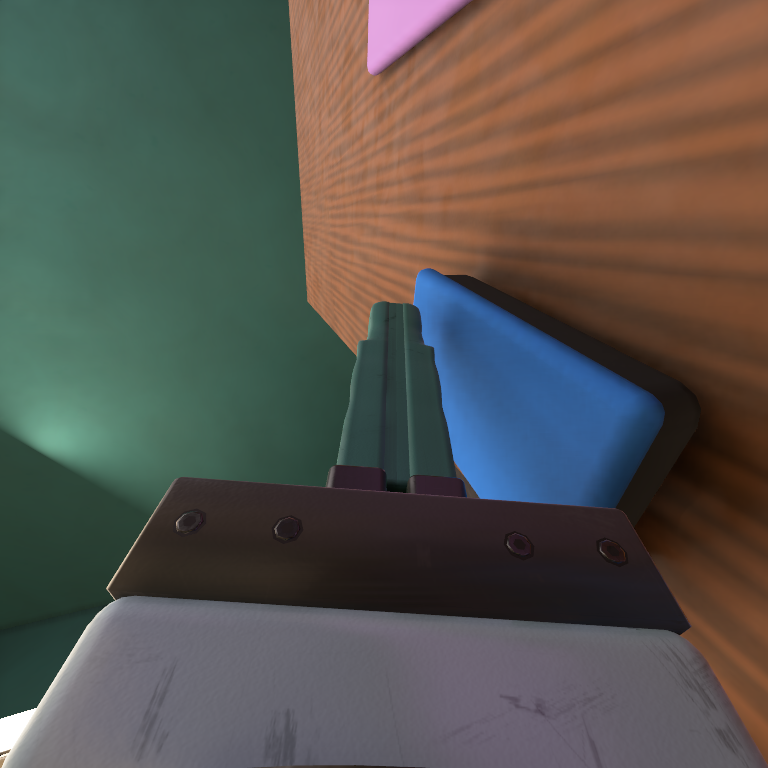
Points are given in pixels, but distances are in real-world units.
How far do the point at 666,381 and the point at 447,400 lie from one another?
85 mm

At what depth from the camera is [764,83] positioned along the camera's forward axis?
0.080 m

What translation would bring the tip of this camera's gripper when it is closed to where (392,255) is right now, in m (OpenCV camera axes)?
(0.003, -0.081, 0.143)

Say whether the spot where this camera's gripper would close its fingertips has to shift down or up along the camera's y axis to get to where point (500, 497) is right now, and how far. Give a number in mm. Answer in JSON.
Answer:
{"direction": "down", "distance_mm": 72}

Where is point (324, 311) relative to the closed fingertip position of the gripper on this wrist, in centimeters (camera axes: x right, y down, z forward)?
(-11.7, -10.7, 51.3)

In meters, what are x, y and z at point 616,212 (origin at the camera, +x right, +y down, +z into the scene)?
(0.074, -0.055, 0.115)

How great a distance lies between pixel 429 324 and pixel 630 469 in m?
0.108

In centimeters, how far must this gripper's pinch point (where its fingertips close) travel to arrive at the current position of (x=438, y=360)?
2.8

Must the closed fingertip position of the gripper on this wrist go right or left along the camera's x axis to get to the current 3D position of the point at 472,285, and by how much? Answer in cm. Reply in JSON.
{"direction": "right", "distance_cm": 3.6}

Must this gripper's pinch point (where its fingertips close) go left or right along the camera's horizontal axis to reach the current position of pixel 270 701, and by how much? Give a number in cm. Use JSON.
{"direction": "left", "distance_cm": 1.7}

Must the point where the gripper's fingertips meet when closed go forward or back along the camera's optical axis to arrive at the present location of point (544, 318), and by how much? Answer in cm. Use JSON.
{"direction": "back", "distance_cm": 3.3}

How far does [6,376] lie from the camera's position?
142.5cm

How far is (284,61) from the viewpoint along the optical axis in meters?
1.360

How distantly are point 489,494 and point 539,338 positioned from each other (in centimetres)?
6.5

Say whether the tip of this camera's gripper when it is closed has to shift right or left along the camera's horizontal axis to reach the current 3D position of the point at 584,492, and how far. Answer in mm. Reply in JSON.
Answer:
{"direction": "right", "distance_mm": 49}

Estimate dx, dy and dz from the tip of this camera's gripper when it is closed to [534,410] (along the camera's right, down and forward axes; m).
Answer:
(0.042, 0.038, -0.054)

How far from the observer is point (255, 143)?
141.9 cm

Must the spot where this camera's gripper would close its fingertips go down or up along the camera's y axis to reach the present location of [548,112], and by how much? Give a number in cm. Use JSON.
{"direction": "up", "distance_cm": 7.3}

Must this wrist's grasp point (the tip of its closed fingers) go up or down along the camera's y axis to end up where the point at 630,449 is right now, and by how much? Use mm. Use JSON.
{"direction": "down", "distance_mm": 45}

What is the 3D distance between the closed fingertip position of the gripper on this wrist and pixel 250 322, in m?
1.619
